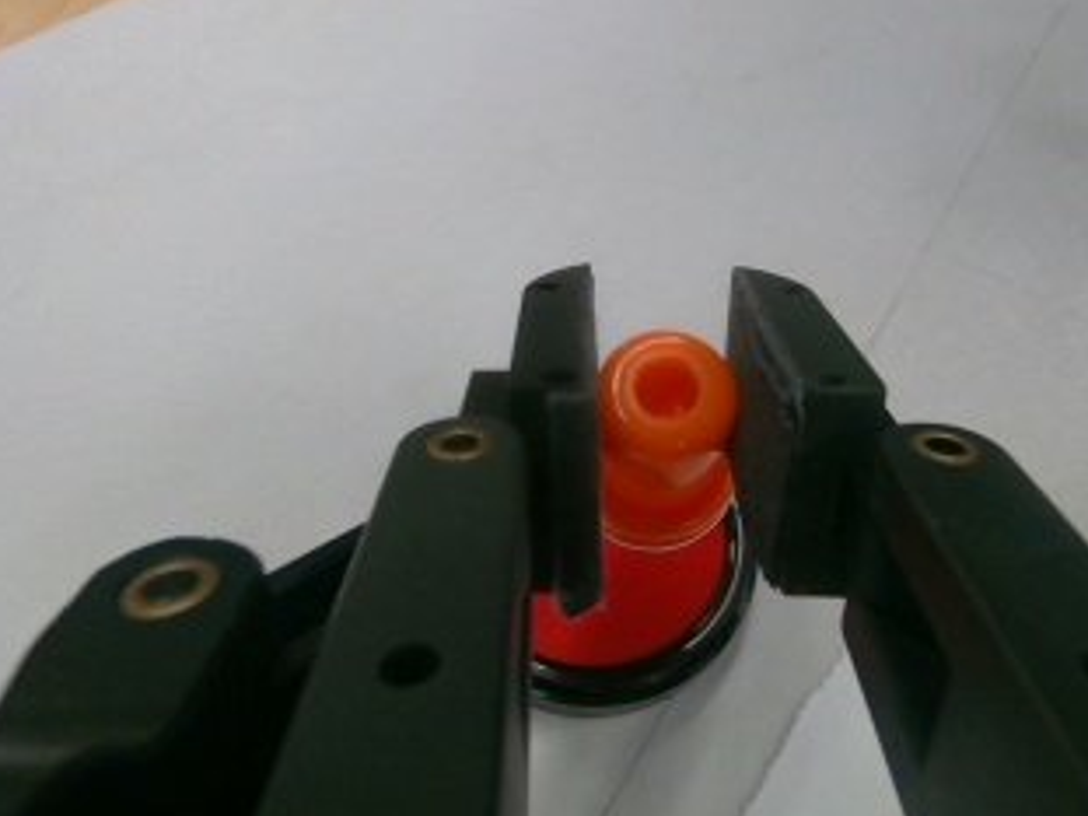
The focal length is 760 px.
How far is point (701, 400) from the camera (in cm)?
10.0
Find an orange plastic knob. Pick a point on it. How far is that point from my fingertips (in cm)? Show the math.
Where the fingertips would meet: pixel (642, 373), depth: about 10.8 cm
Orange plastic knob: pixel (666, 386), depth: about 10.4 cm
Ahead = object depth - fingertip depth = 10.4 - 10.8 = -0.4 cm
Right of the fingertips: about 0.3 cm
Down from the fingertips: about 0.2 cm
Straight-line distance = sqrt(ahead^2 + right^2 + down^2) = sqrt((-0.4)^2 + 0.3^2 + 0.2^2) = 0.5 cm
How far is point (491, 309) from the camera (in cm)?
20.5
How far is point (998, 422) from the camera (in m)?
0.196
